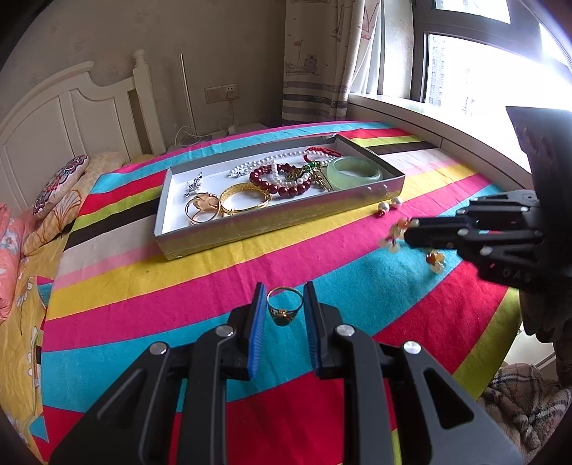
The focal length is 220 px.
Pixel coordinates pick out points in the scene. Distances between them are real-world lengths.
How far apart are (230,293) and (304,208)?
10.7 cm

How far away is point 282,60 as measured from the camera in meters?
0.922

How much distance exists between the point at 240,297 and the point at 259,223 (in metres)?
0.072

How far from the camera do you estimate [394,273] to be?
17.6 centimetres

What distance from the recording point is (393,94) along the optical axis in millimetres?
752

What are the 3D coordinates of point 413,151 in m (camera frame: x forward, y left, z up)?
(0.396, -0.279, 0.182)

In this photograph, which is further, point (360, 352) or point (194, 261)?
point (194, 261)

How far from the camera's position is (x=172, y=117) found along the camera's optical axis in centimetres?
89.2

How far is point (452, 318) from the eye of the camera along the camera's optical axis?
0.135 meters

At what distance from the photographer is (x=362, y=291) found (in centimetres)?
16.5

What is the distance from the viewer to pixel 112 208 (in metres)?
0.281

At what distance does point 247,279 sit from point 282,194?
0.116 metres

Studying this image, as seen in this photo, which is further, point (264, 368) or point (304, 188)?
point (304, 188)

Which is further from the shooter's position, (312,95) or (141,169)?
(312,95)

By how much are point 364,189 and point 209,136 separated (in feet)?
3.165

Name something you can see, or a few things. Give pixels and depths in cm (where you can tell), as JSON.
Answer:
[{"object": "green jade bangle", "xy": [354, 174]}, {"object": "window sill", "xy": [447, 122]}, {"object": "gold ring", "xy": [284, 306]}, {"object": "silver tray", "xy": [222, 236], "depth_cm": 19.9}]

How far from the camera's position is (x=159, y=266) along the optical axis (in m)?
0.192

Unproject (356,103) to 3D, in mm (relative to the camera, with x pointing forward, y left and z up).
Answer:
(660, -257, 471)
